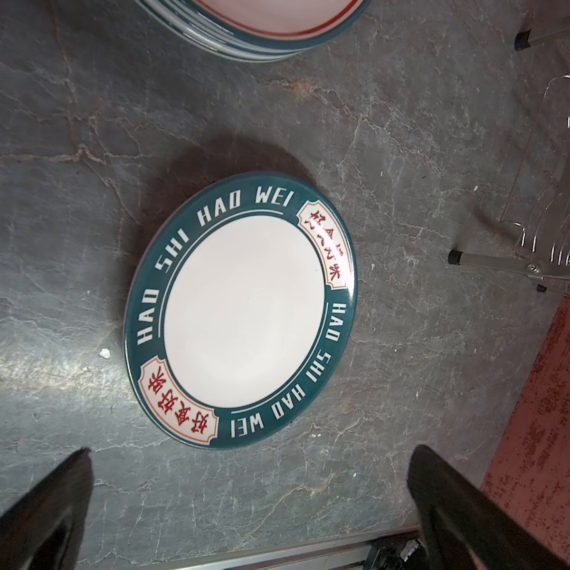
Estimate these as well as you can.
Are the gripper and the lone teal plate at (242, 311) aligned to within 0.02 m?
=> No
By how much should the gripper move forward to bring its tips level with the lone teal plate? I need it in m.
=> I'd say 0.139 m.
